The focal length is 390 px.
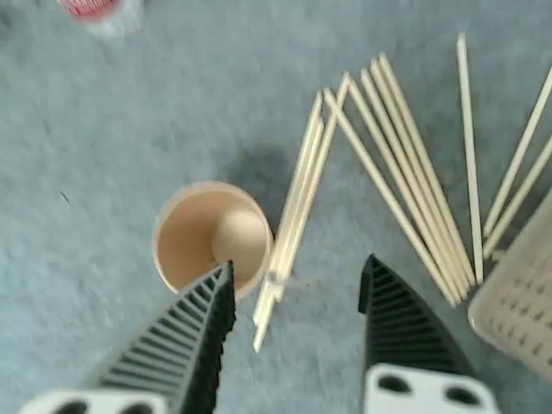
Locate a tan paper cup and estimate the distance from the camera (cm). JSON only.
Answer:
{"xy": [211, 237], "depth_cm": 31.2}

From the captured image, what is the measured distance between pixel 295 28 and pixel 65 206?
0.247m

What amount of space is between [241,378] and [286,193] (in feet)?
0.478

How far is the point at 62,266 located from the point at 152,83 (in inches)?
6.90

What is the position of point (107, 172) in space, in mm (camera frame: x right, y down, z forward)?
(-137, -26, 340)

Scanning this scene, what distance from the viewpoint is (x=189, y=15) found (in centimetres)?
34.0

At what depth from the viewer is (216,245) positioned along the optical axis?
0.313 m

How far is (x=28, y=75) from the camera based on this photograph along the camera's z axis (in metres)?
0.359

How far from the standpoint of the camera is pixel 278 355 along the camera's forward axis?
29.8 centimetres

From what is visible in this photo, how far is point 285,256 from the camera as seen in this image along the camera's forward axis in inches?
11.93

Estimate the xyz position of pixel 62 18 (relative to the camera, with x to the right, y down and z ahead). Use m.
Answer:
(-0.185, -0.167, 0.357)

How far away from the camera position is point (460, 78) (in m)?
0.297

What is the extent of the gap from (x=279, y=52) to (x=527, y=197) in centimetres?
21.8

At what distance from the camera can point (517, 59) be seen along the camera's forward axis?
29.3 centimetres

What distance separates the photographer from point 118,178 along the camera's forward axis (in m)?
0.341
